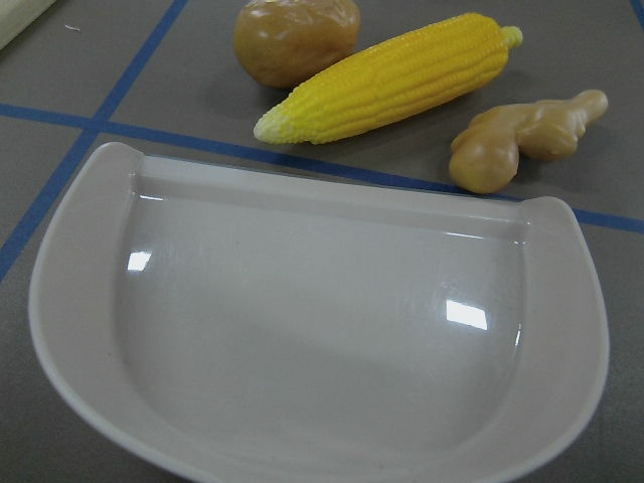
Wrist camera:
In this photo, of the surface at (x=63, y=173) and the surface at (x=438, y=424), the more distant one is the surface at (x=63, y=173).
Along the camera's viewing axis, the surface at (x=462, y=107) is 325 mm out.
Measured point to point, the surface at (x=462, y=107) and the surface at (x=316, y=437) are 241 mm apart.
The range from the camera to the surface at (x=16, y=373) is 198 mm.
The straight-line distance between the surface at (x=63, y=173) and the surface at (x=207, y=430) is 168 mm.
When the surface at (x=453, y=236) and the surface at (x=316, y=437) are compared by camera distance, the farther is the surface at (x=453, y=236).
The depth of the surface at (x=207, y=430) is 190 mm.
